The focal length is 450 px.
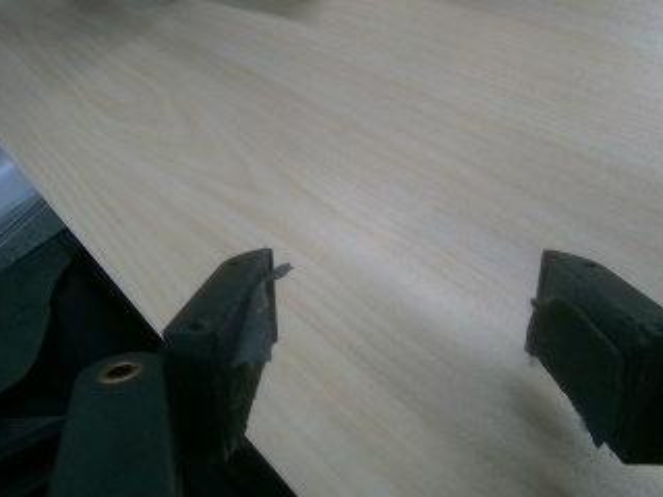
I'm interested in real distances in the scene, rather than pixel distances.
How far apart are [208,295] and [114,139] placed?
179 millimetres

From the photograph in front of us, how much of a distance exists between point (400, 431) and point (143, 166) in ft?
0.530

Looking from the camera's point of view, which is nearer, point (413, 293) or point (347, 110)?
point (413, 293)

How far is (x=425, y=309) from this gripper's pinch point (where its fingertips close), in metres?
0.029

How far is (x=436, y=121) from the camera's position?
0.170 meters

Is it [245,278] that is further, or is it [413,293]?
[413,293]

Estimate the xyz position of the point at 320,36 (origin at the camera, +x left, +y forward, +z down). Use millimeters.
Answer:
(5, 218, -103)

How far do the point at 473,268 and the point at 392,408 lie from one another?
4.9 centimetres

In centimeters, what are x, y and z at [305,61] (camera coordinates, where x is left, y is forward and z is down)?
(1.2, 21.2, -8.8)

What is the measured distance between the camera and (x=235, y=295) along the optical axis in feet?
0.266

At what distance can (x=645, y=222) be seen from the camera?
126 millimetres

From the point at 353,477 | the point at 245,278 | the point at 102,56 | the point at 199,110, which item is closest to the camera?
the point at 245,278

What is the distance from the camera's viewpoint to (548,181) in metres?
0.143

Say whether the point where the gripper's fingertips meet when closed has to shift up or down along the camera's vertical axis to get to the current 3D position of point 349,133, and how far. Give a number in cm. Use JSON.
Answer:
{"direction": "up", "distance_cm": 5.3}

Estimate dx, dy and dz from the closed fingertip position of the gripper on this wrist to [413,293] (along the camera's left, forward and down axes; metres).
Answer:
(-0.009, 0.027, 0.007)

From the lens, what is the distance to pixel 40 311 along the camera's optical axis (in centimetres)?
34.9

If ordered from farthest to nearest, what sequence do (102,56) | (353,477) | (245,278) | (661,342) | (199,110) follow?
(102,56) → (199,110) → (353,477) → (245,278) → (661,342)

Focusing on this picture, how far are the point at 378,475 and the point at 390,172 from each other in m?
0.100

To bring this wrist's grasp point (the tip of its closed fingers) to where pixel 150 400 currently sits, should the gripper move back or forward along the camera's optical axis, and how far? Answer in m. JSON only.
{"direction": "back", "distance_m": 0.048}

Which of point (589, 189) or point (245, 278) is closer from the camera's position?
point (245, 278)

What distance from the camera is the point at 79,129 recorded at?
24.0 centimetres

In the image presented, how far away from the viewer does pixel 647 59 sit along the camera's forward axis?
0.154 meters

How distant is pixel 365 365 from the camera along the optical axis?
0.435 ft

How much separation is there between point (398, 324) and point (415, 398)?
2.2 cm

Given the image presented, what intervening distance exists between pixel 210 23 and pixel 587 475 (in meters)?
0.268

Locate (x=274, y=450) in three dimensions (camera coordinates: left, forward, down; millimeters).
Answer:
(16, 129, 58)

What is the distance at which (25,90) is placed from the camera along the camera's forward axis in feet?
0.913
